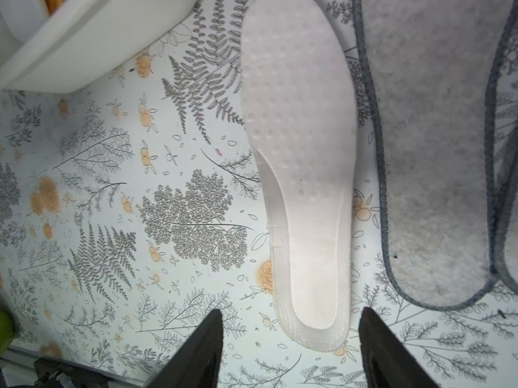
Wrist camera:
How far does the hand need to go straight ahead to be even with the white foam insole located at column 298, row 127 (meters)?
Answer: 0.103 m
